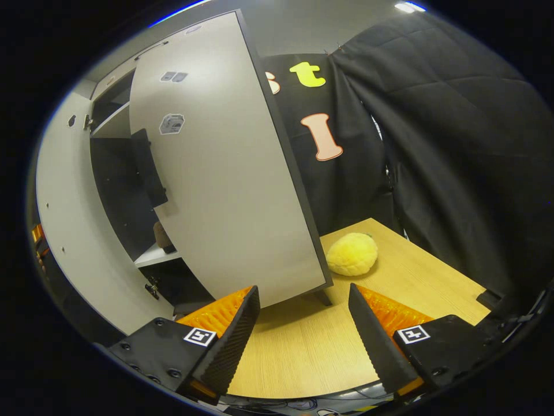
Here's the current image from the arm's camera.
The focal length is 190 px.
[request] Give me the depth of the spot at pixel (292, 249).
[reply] Around 34.4 cm
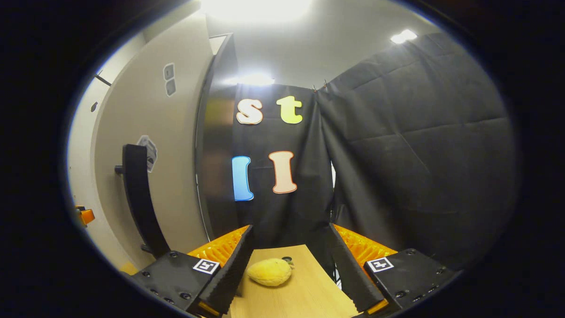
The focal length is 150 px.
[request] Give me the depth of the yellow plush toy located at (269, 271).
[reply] Around 40.8 cm
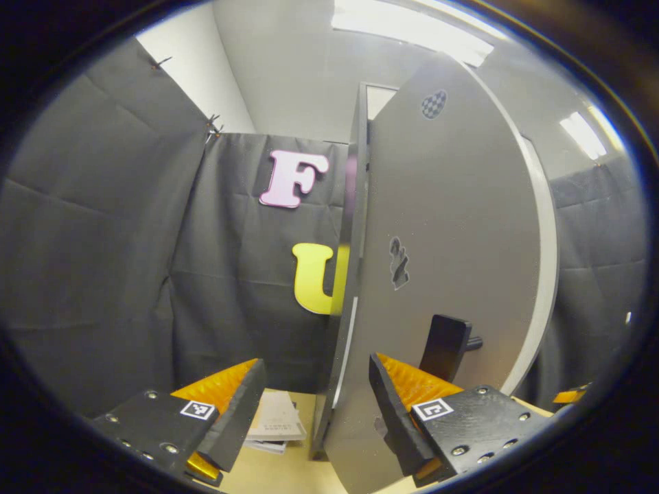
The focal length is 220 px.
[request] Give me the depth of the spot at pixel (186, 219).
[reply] Around 77.4 cm
